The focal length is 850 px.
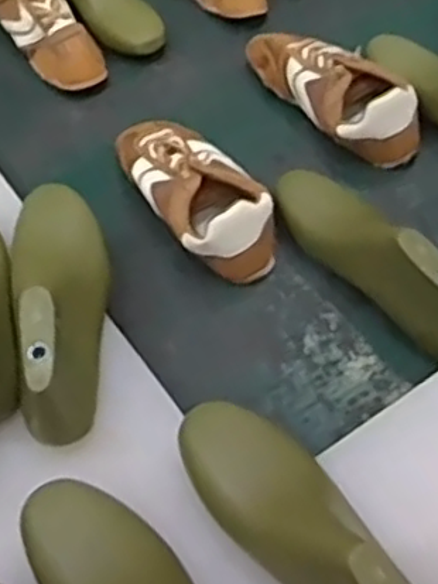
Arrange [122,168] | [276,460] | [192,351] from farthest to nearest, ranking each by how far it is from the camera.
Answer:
[122,168]
[192,351]
[276,460]

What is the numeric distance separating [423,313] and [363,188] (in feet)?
0.707

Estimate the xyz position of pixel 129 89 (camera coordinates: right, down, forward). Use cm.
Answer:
(-10.9, -24.6, 102.4)

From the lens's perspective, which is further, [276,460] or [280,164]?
[280,164]

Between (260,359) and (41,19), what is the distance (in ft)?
1.743

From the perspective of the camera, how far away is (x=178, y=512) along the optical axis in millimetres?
652

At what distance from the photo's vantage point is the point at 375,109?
0.894 meters

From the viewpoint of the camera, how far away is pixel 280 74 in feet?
3.177

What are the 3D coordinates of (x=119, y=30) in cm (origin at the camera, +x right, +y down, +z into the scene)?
(-12.3, -32.2, 103.0)

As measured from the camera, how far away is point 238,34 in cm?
106.6

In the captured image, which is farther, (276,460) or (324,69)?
(324,69)

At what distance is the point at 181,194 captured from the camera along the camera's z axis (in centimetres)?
82.5

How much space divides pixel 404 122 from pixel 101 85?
0.374 meters

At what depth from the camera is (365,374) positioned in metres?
0.779

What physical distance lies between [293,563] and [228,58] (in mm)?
659

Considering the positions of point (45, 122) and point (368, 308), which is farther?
point (45, 122)

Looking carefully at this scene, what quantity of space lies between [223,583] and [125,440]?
13.4cm

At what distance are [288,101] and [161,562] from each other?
55.7cm

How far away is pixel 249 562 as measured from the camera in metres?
0.635

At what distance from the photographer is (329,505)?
1.998 feet

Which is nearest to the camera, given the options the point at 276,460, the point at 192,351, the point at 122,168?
the point at 276,460

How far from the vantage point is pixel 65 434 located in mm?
664

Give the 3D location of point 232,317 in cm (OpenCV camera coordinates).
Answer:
(1.3, 2.3, 80.5)
